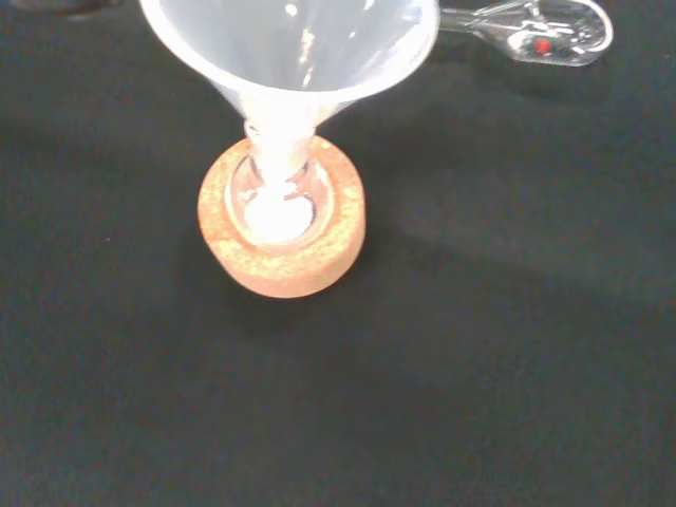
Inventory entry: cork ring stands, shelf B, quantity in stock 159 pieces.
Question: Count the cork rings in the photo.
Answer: one

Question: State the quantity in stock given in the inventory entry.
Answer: The quantity in stock is 159 pieces.

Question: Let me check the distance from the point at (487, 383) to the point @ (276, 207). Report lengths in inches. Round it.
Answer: 5 inches

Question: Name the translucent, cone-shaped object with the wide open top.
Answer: a plastic funnel

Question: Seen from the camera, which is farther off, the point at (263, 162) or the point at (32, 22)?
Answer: the point at (32, 22)

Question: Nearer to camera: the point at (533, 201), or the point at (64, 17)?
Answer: the point at (533, 201)

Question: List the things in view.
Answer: funnel, cork ring, glassware, dark surface

